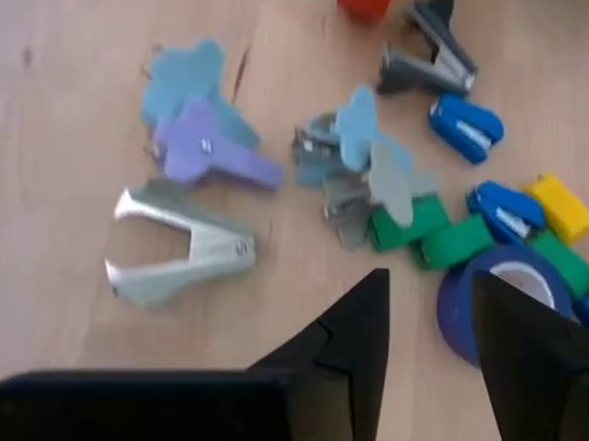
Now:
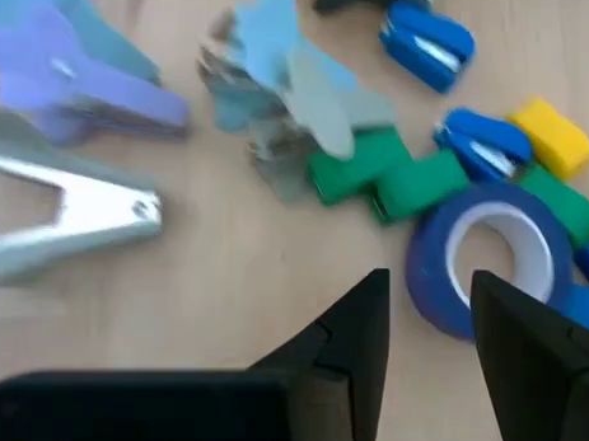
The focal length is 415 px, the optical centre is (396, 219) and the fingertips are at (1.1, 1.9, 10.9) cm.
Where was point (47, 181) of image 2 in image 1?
[181, 227]
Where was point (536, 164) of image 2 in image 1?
[546, 229]
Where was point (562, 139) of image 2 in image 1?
[568, 210]
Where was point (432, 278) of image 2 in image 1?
[459, 318]
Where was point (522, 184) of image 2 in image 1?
[534, 246]
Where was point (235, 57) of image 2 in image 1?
[322, 136]
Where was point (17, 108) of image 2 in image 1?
[171, 175]
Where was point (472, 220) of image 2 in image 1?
[495, 275]
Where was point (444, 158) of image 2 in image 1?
[475, 221]
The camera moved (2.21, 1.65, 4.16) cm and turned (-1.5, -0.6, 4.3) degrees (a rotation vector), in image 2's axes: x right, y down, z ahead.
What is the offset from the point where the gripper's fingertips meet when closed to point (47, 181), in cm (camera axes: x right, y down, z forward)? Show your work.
Match in image 1: (181, 227)
Lens distortion: small
Corrected for the turn = (181, 227) rotated by (1.5, 0.6, -4.3) degrees = (187, 232)
Parallax in x = 187 - 47 = 140 px
Pixels from centre = 187 - 396 = -209 px
Depth = (focal length · move right - pixels from centre · move ahead) / parallax = (415 · 2.21 - (-209) · 4.16) / 140 = (917.15 - (-869.44)) / 140 = 1786.59 / 140 = 12.8 cm
Right of the camera = (x - centre x) · depth / focal length = (47 - 396) · 12.8 / 415 = -10.8 cm
Down from the camera = (y - centre y) · depth / focal length = (181 - 219) · 12.8 / 415 = -1.2 cm
Offset = (right, down, depth) - fingertips = (-10.8, -1.2, 12.8) - (1.1, 1.9, 10.9) = (-11.9, -3.1, 1.9) cm
Between the fingers? no
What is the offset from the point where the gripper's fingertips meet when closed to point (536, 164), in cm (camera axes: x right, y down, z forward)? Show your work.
Match in image 1: (546, 229)
Lens distortion: small
Corrected for the turn = (546, 229) rotated by (1.5, 0.6, -4.3) degrees = (551, 207)
Parallax in y = 207 - 164 = 43 px
Pixels from centre = 207 - 219 = -12 px
Depth = (focal length · move down - pixels from centre · move ahead) / parallax = (415 · 1.65 - (-12) · 4.16) / 43 = (684.75 - (-49.92)) / 43 = 734.67 / 43 = 17.1 cm
Right of the camera = (x - centre x) · depth / focal length = (536 - 396) · 17.1 / 415 = 5.8 cm
Down from the camera = (y - centre y) · depth / focal length = (164 - 219) · 17.1 / 415 = -2.3 cm
Offset = (right, down, depth) - fingertips = (5.8, -2.3, 17.1) - (1.1, 1.9, 10.9) = (4.7, -4.2, 6.2) cm
Between the fingers? no
